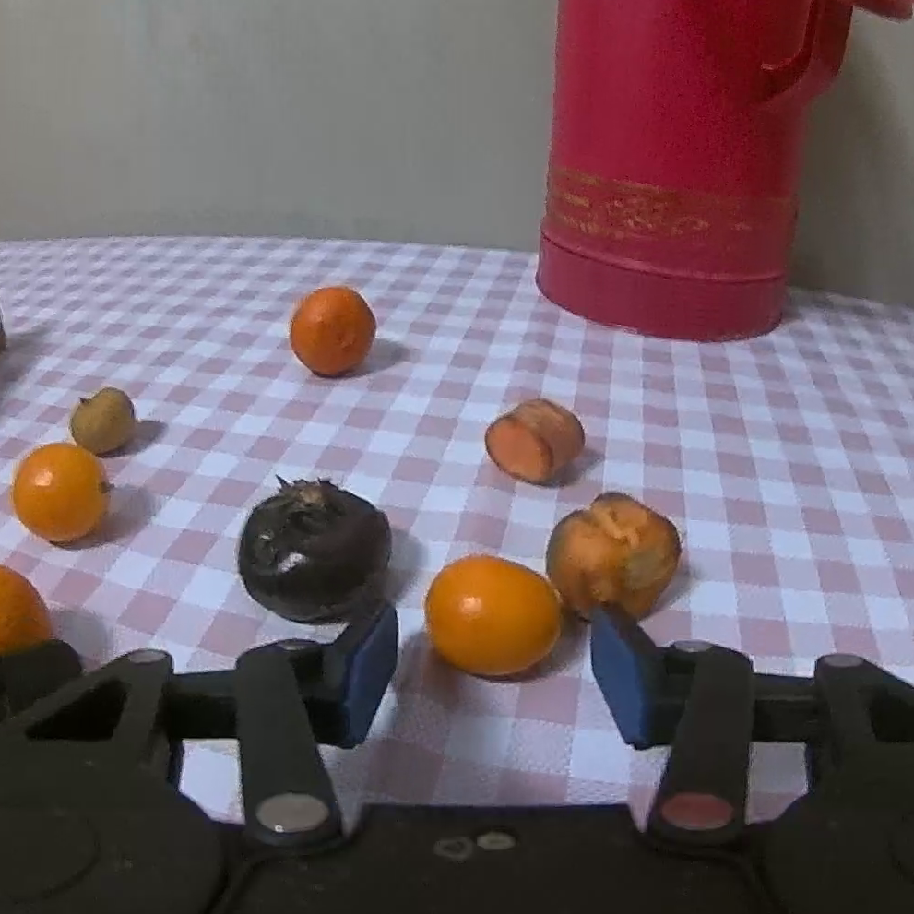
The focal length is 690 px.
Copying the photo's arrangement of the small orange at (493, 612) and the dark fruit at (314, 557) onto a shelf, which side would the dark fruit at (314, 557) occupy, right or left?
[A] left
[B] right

A

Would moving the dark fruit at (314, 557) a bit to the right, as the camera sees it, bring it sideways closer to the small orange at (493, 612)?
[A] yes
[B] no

A

